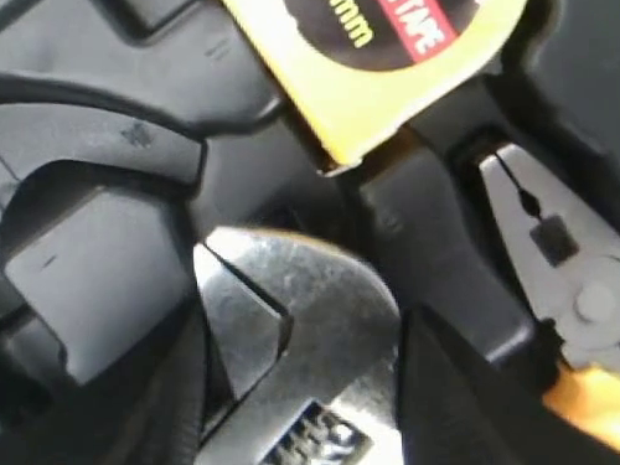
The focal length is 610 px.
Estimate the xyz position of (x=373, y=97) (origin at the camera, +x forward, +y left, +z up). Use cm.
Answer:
(11.8, -1.2, 2.6)

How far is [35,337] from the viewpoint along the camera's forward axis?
0.473 ft

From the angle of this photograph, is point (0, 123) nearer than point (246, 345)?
No

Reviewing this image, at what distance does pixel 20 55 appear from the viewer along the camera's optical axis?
117 millimetres

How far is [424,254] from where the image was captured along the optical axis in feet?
0.417

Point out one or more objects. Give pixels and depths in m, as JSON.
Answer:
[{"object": "silver adjustable wrench", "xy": [304, 342], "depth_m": 0.101}]

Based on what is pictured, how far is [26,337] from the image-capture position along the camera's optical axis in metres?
0.145

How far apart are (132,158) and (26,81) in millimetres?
31

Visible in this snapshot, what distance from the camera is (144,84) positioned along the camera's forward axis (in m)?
0.119

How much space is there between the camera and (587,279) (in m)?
0.137

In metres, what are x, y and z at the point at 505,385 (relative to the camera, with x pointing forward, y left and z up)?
(0.087, -0.027, -0.021)

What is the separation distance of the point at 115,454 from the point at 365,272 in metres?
0.056

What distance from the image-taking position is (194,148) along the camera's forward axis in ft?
0.467

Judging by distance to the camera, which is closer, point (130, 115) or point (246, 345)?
point (246, 345)

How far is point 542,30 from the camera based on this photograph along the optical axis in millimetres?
117

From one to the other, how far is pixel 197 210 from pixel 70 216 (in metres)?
0.027

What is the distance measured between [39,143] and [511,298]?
0.366ft
